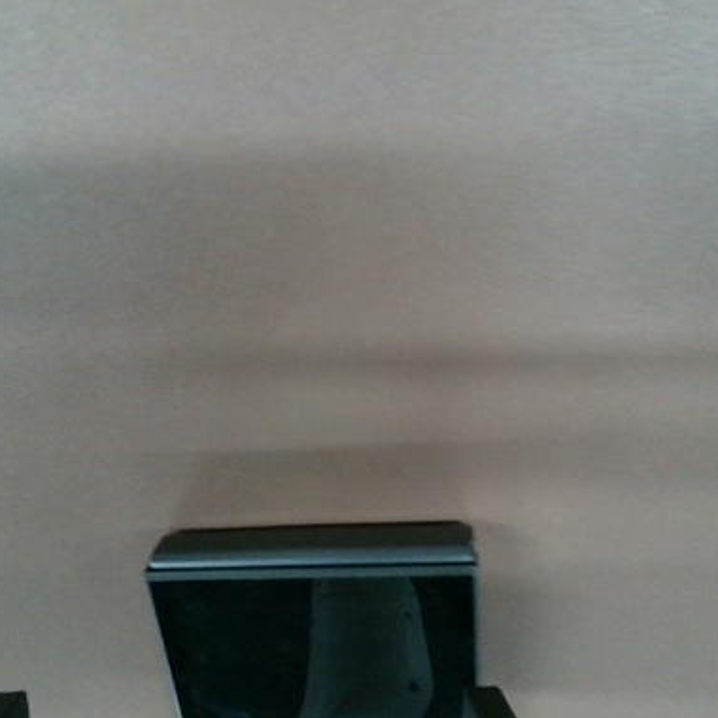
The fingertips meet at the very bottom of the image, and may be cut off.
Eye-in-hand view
Q1. What side-to-side motion aligns the claw with the folded phone at pixel (320, 692)?
A1. 0.6 inches right

Q2. Camera distance of the folded phone at pixel (320, 692)?
A2. roughly 6.6 inches

